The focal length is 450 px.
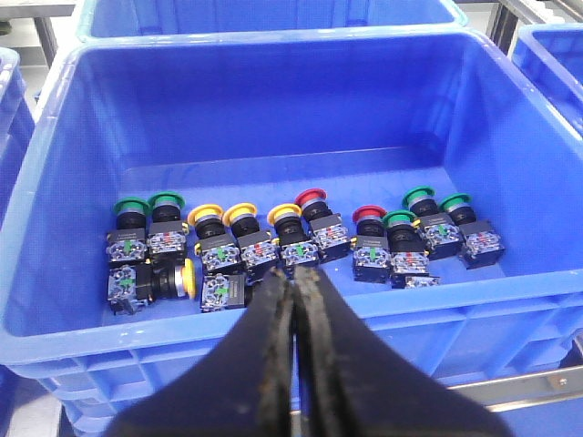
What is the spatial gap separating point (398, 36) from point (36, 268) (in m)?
0.40

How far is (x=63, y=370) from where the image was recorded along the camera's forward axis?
24.9 centimetres

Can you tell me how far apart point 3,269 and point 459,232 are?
39.4cm

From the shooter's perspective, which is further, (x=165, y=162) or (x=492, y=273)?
(x=165, y=162)

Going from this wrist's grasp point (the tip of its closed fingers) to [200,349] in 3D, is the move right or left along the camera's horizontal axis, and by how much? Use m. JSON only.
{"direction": "left", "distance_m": 0.051}

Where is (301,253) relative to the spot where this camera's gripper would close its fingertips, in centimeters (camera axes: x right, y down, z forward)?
(1.0, 1.9, 32.2)

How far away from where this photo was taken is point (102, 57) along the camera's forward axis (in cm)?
43.7

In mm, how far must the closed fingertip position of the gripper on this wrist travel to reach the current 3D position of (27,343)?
182

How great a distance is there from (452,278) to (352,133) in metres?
0.21

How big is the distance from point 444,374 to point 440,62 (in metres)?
0.33

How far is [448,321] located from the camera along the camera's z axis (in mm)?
284

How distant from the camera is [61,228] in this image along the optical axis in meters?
0.34

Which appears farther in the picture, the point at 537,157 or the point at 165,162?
the point at 165,162

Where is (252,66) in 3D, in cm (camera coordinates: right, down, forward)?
(-4.1, -13.9, 47.0)

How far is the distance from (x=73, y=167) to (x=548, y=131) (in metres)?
0.40

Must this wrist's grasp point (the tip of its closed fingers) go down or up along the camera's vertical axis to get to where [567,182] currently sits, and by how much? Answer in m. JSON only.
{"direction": "up", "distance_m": 0.047}

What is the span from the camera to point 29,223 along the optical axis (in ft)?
0.94

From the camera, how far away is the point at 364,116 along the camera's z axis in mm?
545

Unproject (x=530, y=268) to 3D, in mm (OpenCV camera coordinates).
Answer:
(222, 64, 422)

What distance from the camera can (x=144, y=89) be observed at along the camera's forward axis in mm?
468

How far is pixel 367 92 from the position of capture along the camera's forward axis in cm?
52.0

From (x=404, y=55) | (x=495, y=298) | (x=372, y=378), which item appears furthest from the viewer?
(x=404, y=55)

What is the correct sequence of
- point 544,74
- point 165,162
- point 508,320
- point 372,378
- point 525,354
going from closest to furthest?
point 372,378
point 508,320
point 525,354
point 544,74
point 165,162

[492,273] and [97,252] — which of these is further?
[492,273]

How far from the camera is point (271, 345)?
0.08m

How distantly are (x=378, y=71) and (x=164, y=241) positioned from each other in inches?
11.57

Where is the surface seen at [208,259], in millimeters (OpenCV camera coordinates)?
(-80, 57, 426)
